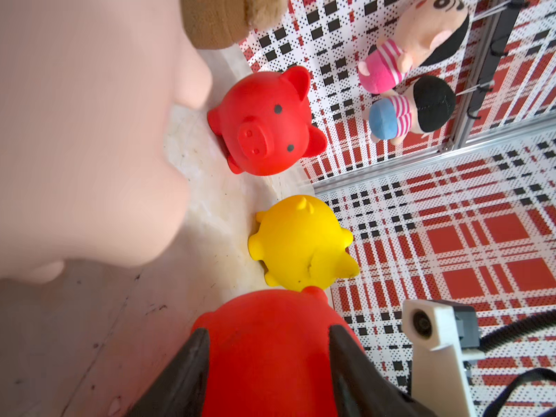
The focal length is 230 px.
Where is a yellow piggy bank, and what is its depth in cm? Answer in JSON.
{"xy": [299, 242], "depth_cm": 25.1}
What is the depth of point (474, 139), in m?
0.714
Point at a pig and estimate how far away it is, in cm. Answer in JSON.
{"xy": [260, 119], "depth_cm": 22.0}
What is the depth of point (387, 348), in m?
0.633
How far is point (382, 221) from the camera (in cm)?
77.2
